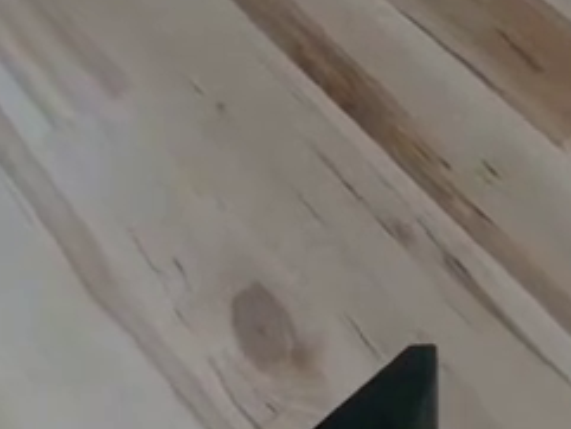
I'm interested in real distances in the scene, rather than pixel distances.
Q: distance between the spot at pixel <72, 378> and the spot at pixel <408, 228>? Looks like 4.1 in.
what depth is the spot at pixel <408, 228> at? I'd estimate 9.3 in.
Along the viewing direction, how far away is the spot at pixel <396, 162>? 9.8 in or so.
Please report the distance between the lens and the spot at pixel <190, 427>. That's 8.5 in.
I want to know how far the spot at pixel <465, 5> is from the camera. Estimated at 11.0 in.
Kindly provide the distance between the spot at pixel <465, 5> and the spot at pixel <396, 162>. Approximately 2.9 in.
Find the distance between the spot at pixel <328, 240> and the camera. Roughly 9.4 in.
